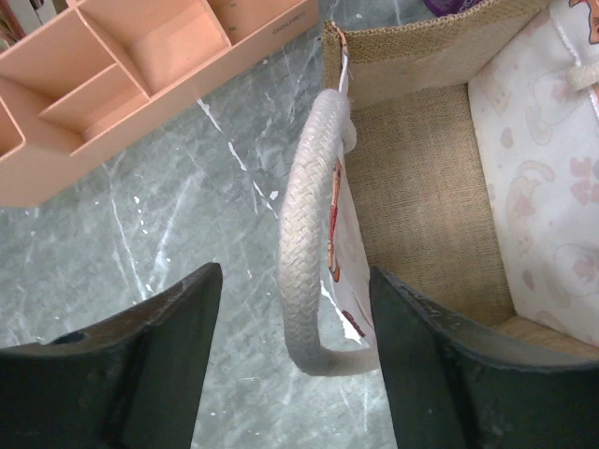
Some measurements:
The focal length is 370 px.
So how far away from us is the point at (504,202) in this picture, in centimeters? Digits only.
29.0
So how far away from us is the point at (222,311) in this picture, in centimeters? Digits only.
33.3
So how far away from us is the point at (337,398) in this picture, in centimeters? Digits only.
32.6
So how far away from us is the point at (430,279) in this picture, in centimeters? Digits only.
31.6
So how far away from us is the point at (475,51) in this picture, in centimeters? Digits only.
23.0
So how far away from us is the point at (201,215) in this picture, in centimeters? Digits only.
33.5
